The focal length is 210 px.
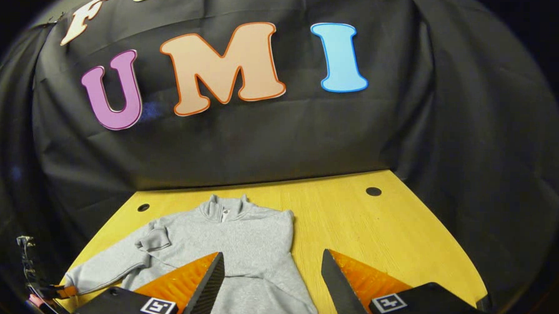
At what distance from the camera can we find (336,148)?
703 mm

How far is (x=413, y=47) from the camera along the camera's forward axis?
568mm

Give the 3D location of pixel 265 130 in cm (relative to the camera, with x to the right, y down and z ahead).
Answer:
(-4.7, -9.9, 65.9)

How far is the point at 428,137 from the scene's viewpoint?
0.722 metres

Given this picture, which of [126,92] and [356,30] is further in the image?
[356,30]

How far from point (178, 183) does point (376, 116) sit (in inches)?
31.60

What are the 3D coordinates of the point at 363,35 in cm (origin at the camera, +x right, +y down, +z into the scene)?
(31.4, -52.0, 56.6)

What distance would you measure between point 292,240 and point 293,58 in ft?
2.001

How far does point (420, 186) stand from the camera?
31.58 inches

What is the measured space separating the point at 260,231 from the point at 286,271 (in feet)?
0.528

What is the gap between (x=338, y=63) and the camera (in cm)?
60.5

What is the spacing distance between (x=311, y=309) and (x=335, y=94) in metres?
0.684

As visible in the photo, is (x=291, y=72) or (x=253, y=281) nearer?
(x=253, y=281)

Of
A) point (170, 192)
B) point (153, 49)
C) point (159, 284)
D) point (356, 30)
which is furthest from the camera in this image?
point (170, 192)

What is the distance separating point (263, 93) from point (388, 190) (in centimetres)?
56.2

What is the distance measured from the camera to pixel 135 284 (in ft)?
0.925

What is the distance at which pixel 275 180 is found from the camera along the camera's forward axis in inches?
28.68

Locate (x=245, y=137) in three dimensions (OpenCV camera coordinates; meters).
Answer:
(-0.112, -0.076, 0.658)

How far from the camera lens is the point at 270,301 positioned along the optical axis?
27.6cm

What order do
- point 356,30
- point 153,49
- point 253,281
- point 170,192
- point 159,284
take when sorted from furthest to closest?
point 170,192 → point 356,30 → point 153,49 → point 253,281 → point 159,284

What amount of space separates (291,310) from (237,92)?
659 mm

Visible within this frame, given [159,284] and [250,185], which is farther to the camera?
[250,185]

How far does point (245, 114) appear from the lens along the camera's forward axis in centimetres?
63.0
